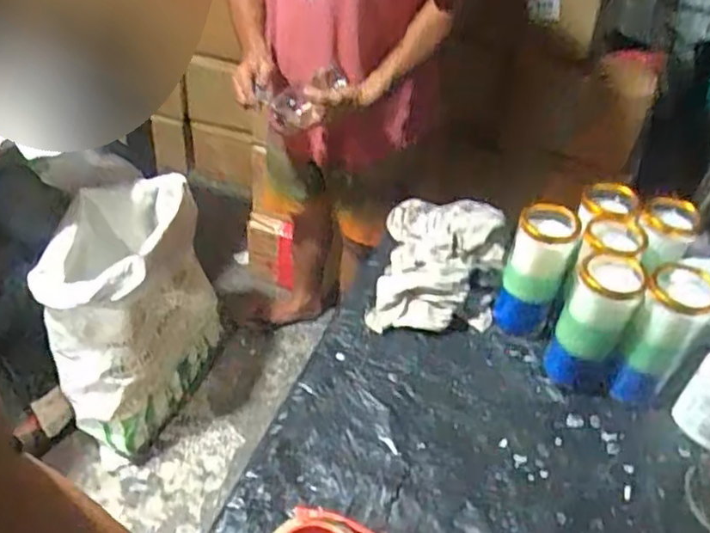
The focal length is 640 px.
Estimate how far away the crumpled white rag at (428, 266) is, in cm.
95.7
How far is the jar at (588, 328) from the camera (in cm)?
78.5
